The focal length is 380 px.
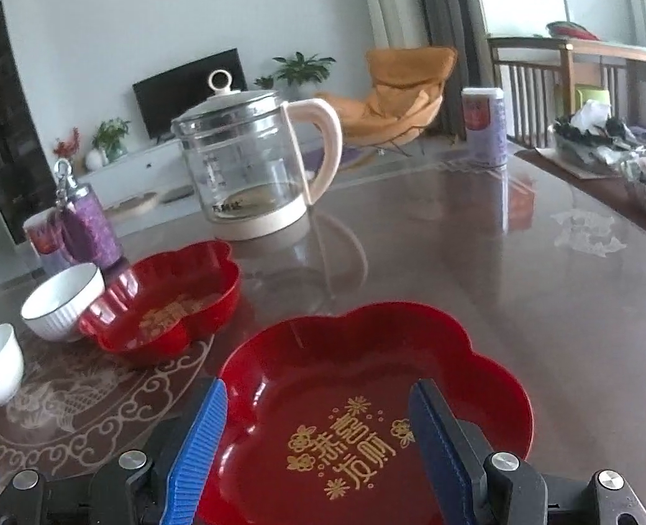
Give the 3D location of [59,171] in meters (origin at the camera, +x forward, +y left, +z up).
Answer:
(0.459, 0.386, 0.142)

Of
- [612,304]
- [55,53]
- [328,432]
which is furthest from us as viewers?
[55,53]

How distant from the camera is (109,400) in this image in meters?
0.28

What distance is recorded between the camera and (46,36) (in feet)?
7.06

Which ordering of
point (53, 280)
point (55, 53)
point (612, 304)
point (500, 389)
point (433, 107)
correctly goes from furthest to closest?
point (55, 53), point (433, 107), point (53, 280), point (612, 304), point (500, 389)

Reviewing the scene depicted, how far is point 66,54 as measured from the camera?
2.28 meters

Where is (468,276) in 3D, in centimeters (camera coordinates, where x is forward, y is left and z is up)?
(33.3, -13.2, -1.2)

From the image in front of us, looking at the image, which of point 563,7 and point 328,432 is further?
point 563,7

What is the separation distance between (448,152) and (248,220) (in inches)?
15.45

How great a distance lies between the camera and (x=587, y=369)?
21.1 cm

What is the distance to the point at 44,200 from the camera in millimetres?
2720

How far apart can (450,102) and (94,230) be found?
239.2 centimetres

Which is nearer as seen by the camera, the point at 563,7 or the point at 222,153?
the point at 222,153

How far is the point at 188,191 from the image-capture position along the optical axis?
9.015ft

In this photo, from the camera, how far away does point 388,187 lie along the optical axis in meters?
0.56

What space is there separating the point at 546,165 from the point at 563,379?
63.3 centimetres

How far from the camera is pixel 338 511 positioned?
163mm

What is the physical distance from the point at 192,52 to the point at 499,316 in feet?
9.89

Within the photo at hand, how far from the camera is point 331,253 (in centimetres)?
42.1

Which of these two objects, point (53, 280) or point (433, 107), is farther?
point (433, 107)

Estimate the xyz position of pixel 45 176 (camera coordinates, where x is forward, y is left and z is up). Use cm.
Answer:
(262.7, 238.5, 78.6)

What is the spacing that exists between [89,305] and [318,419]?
0.937 feet

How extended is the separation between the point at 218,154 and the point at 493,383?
0.40m
